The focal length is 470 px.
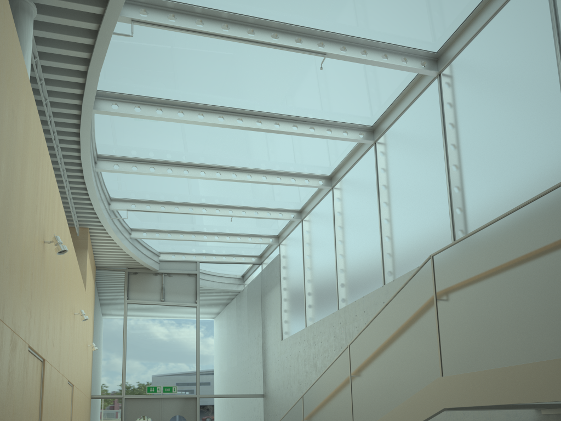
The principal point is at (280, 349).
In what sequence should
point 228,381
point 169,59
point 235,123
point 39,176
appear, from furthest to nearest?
point 228,381 → point 235,123 → point 169,59 → point 39,176

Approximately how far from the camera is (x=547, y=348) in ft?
9.07

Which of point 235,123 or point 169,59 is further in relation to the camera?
point 235,123

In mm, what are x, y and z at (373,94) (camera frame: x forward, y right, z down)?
(6969, 1399, -3821)

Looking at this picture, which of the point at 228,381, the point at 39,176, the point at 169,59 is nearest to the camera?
the point at 39,176

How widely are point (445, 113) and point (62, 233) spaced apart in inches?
206

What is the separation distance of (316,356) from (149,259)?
18.9 ft

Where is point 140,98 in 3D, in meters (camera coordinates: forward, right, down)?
(6.61, -1.99, -3.57)

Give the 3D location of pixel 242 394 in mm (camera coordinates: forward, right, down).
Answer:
(13441, -1084, 1300)

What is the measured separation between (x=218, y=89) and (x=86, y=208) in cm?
392

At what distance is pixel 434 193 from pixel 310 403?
3314 millimetres

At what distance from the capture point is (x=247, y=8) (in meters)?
5.24

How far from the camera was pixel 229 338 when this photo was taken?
44.6 ft

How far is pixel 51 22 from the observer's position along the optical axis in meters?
4.62

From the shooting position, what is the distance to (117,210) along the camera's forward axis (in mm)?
10283

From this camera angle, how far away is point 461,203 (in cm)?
582

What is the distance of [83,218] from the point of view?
9.43 metres

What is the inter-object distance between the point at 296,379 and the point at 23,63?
27.6 feet

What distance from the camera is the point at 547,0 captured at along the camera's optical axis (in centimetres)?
469

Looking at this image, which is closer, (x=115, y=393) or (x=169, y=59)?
(x=169, y=59)

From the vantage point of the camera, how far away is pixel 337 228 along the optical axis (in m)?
9.24

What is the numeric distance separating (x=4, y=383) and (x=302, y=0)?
5070mm

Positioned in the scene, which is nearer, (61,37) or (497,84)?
(61,37)
